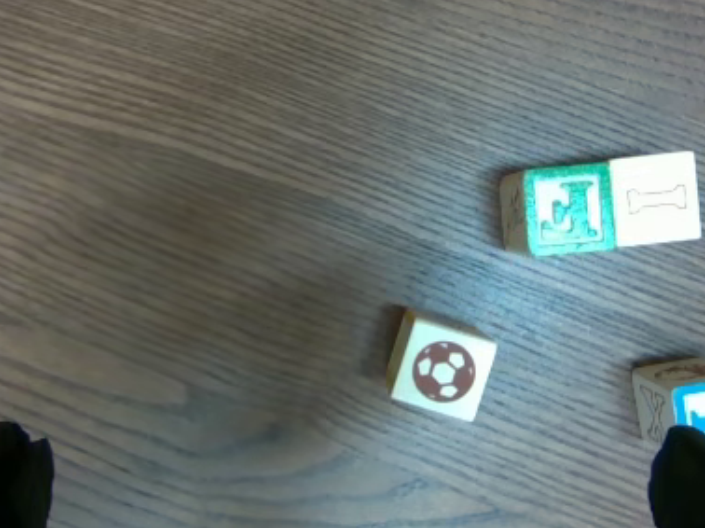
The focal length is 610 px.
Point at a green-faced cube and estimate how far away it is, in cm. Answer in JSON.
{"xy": [556, 198], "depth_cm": 20.8}
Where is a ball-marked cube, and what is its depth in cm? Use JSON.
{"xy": [444, 353], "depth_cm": 21.0}
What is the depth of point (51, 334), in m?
0.245
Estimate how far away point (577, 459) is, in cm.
24.2
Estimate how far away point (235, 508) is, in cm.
24.5
